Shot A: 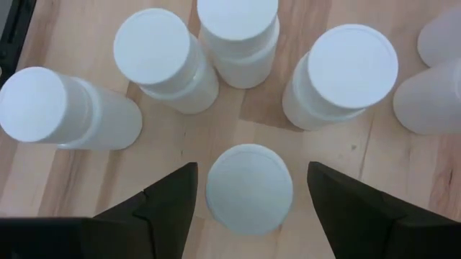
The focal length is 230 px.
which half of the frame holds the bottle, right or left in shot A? Left.
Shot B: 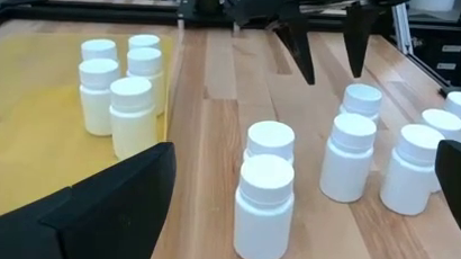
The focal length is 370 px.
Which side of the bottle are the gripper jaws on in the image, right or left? Left.
